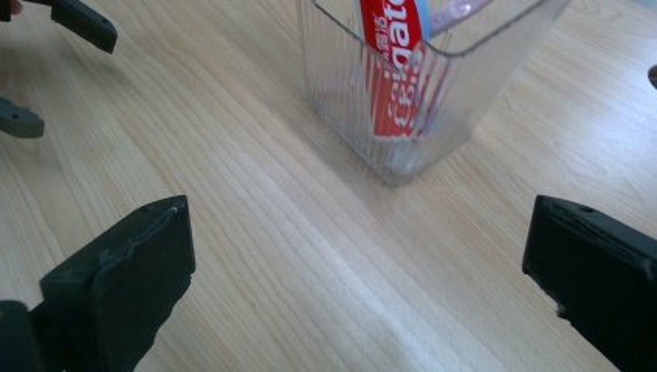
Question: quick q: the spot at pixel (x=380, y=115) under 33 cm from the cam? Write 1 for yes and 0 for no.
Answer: 1

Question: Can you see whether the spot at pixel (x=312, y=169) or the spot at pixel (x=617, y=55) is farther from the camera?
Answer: the spot at pixel (x=617, y=55)

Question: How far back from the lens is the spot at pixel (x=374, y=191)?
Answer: around 21.5 cm

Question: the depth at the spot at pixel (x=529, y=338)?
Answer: around 17.2 cm

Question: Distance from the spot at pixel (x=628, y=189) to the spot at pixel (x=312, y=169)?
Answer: around 20.7 cm

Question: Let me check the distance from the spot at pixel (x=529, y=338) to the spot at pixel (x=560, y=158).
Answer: around 12.6 cm

